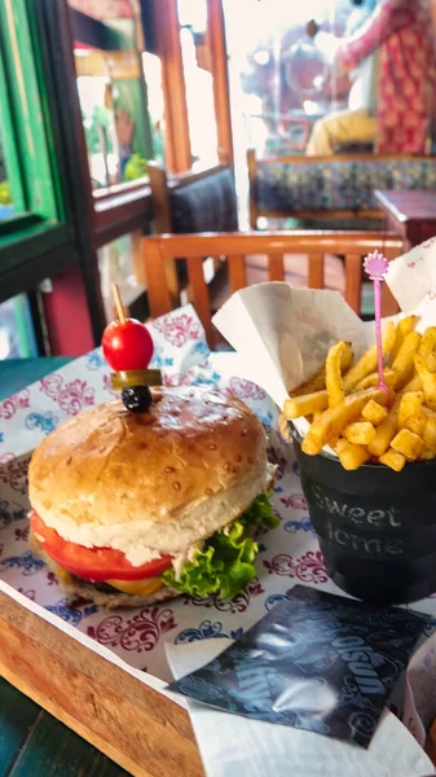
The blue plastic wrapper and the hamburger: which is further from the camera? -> The hamburger.
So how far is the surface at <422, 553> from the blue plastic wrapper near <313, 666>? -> 75mm.
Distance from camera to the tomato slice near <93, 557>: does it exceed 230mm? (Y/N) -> Y.
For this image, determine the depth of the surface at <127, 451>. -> 430mm.
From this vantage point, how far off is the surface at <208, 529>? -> 431mm.
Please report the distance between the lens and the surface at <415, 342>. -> 401mm.
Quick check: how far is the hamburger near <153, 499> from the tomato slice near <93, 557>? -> 40mm.
